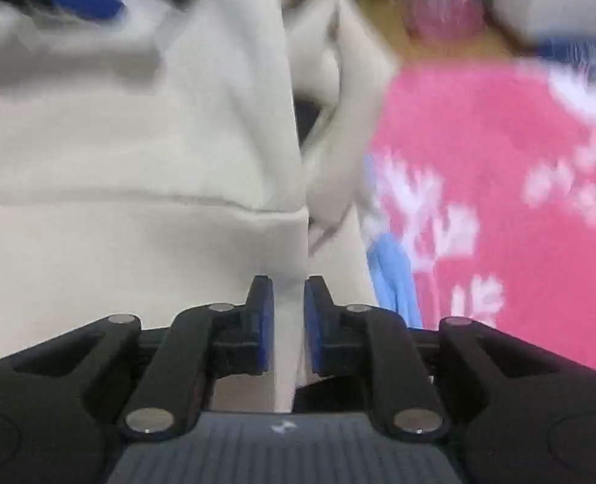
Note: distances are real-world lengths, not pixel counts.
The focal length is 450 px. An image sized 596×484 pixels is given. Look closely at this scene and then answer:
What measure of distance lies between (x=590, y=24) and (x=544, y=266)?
1.466 meters

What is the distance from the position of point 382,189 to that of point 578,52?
4.574ft

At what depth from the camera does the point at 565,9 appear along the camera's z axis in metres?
1.169

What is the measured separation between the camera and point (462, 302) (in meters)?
0.249

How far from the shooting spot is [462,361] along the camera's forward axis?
0.244 ft

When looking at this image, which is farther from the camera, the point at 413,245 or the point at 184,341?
the point at 413,245

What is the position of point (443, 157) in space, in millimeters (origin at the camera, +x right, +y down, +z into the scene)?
(109, -61, 322)

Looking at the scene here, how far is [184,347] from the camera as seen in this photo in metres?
0.079

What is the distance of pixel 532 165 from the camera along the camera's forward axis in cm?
30.6

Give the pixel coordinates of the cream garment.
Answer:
[93, 182]

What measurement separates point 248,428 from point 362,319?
0.125 feet

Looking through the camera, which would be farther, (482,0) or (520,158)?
(482,0)

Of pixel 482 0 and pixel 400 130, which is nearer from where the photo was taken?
pixel 400 130

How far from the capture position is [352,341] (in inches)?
3.49

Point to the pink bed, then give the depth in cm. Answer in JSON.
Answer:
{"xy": [581, 182], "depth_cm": 29.1}

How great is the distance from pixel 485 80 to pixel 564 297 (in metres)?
0.235

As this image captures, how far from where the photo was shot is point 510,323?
236mm

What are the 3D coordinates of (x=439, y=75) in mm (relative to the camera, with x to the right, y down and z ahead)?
(135, -154, 394)

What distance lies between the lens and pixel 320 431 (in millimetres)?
60
